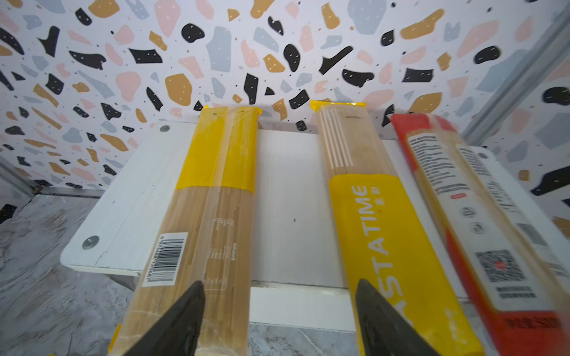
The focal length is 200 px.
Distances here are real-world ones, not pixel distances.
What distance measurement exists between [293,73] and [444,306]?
1.206 ft

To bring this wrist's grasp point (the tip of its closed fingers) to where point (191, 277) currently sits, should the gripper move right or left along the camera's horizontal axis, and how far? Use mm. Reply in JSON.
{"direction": "left", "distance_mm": 67}

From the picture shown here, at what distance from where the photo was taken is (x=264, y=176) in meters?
0.245

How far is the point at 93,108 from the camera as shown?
0.444 metres

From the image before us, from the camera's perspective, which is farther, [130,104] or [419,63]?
[130,104]

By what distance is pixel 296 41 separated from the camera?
0.338 metres

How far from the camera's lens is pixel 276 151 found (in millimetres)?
274

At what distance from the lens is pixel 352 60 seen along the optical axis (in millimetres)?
355

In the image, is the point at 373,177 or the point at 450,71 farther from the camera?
the point at 450,71

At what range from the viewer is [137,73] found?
38.6 cm

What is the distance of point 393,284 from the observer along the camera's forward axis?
15.4 centimetres

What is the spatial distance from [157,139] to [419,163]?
34.5 centimetres

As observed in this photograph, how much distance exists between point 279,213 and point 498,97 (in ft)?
1.537

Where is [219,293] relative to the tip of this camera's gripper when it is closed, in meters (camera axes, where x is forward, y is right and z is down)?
(0.051, -0.045, 0.029)

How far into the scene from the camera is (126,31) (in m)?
0.337

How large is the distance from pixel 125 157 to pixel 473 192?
713mm

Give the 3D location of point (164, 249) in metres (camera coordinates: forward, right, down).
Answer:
(0.160, -0.093, 0.054)

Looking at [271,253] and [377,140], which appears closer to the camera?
[271,253]

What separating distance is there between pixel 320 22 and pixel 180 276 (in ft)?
1.217

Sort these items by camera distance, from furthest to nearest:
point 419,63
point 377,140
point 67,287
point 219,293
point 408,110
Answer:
point 67,287 > point 408,110 > point 419,63 > point 377,140 > point 219,293

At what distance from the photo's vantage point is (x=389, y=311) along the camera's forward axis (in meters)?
0.073

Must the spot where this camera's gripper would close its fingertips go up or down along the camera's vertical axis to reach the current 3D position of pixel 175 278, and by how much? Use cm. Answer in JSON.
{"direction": "down", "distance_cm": 1.9}

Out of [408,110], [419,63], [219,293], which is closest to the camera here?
[219,293]

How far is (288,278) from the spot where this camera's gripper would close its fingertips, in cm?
8.7

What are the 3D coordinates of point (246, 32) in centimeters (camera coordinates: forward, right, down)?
(33.3, -5.7, -22.5)

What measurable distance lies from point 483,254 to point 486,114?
0.357 meters

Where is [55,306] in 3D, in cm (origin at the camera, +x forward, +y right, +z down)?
(44.4, -50.2, 26.9)
